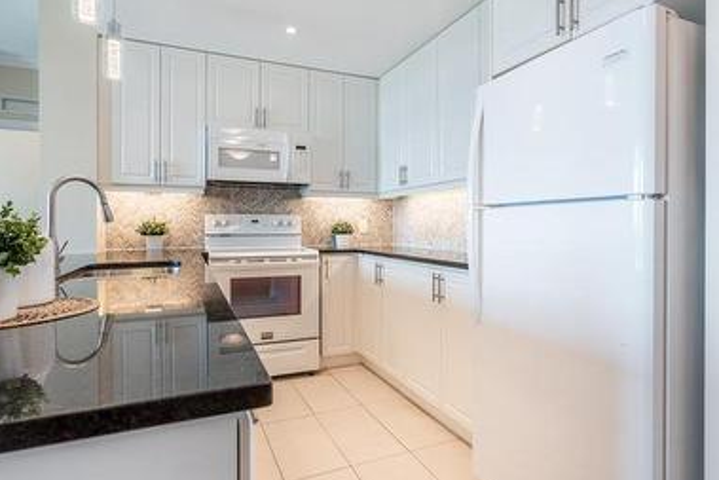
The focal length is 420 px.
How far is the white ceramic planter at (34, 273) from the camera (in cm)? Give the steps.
Opposite edges: (48, 240), (48, 302)
Real size ~ 15.8 cm
Size in pixels = 302 - 240 = 62 px
Depth = focal length * real size / size in pixels = 420 * 15.8 / 62 = 107.0 cm
